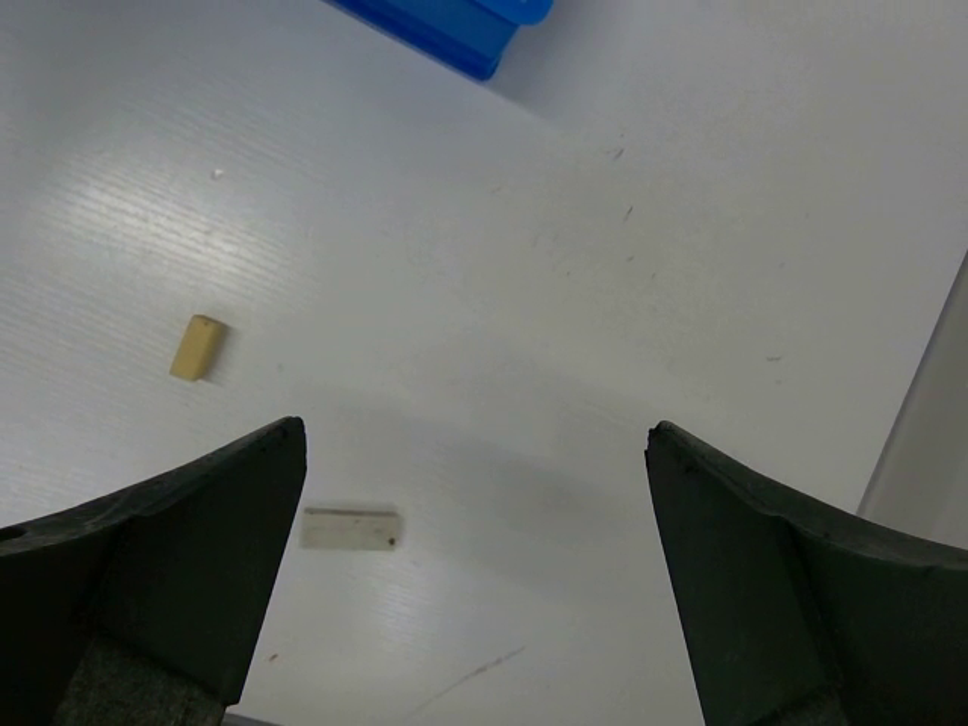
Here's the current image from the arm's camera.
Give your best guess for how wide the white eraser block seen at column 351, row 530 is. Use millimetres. 23 millimetres
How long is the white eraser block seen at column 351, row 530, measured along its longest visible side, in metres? 0.056 metres
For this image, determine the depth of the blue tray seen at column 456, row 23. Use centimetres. 29.5 centimetres
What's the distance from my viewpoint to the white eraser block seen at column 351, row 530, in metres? 0.338 metres
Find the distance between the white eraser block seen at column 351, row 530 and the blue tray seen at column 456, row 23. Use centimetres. 27.6 centimetres
